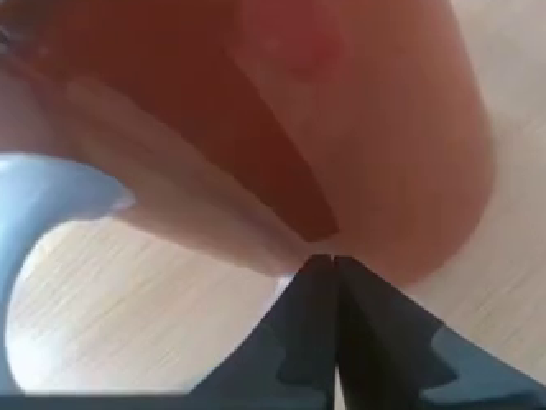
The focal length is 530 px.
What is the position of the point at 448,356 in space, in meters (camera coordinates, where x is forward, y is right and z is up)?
(0.067, 0.022, -0.019)

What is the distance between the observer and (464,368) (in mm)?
64

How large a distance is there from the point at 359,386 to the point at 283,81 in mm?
49

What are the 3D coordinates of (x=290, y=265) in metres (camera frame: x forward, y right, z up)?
(0.124, 0.004, -0.014)

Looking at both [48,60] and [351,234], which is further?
[351,234]

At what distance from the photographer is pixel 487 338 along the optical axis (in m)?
0.13

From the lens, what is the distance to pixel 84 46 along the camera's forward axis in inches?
2.82

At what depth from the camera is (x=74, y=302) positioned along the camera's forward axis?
236mm

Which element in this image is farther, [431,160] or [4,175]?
[431,160]

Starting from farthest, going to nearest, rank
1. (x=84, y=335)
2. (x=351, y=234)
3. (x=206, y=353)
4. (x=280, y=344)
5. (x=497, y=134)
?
1. (x=84, y=335)
2. (x=206, y=353)
3. (x=497, y=134)
4. (x=351, y=234)
5. (x=280, y=344)

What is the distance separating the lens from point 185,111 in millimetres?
83

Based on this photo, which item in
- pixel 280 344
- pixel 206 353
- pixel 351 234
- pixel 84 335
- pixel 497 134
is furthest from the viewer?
pixel 84 335

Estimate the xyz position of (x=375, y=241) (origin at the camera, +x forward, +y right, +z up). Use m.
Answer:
(0.122, 0.023, -0.008)

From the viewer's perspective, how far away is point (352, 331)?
0.282ft

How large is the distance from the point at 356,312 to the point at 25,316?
0.708 ft

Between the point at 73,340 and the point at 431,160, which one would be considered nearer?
the point at 431,160

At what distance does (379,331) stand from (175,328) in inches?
5.20

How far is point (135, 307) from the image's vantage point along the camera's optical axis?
0.694 feet

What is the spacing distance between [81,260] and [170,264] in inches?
2.38

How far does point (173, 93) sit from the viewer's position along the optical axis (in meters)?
0.08

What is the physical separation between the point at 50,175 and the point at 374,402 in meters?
0.06

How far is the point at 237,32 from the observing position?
78mm

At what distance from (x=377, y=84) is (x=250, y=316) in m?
0.10
